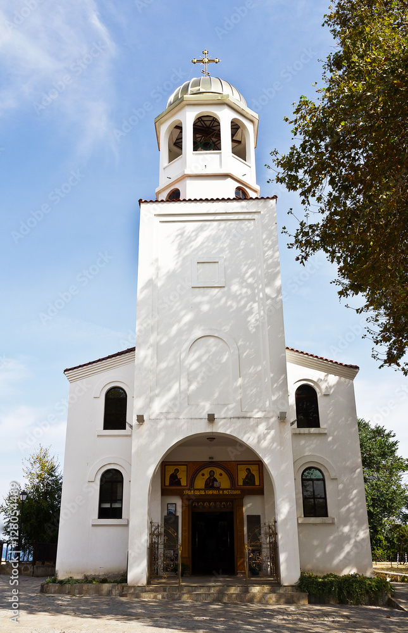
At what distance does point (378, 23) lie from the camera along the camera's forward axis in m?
9.42

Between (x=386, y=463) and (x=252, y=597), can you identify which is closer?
(x=252, y=597)

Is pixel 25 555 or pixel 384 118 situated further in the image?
pixel 25 555

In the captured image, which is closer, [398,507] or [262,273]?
[262,273]

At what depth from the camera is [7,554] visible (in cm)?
2141

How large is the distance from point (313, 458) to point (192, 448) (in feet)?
12.9

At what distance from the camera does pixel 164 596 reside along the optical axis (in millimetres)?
12156

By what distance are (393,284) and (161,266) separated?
311 inches

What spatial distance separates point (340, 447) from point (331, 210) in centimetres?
863

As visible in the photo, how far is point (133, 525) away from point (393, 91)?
11558 millimetres

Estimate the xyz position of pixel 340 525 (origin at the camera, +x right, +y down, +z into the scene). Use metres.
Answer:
(4.23, 6.48, 15.44)

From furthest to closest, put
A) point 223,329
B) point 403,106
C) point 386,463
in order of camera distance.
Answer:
point 386,463 > point 223,329 > point 403,106

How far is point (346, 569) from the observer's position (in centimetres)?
1502

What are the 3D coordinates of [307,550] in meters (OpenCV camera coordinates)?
(3.15, 7.13, 15.20)

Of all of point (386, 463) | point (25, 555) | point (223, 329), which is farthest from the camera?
point (386, 463)

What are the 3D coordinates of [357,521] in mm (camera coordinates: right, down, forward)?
(4779, 6362, 15492)

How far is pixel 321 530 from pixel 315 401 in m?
4.07

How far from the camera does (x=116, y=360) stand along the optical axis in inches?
687

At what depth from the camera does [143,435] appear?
1388 cm

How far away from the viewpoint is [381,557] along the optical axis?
82.6 ft

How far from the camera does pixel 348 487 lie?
51.9 ft

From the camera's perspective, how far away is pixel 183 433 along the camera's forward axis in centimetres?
1388

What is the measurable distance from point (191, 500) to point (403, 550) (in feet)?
45.8
